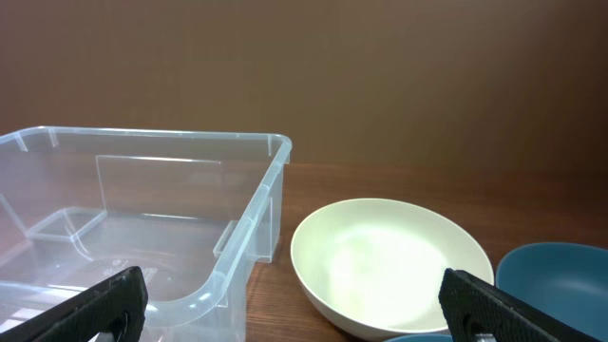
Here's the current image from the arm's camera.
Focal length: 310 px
forward gap from the fingertips along the gripper's pointing direction to the container near (153, 199): 12.6 inches
lateral correction for the container near (153, 199): Left 8.7 inches
sideways move to the cream bowl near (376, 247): Right 3.7 inches
the cream bowl forward distance from tips along the gripper's pointing direction: 9.7 inches
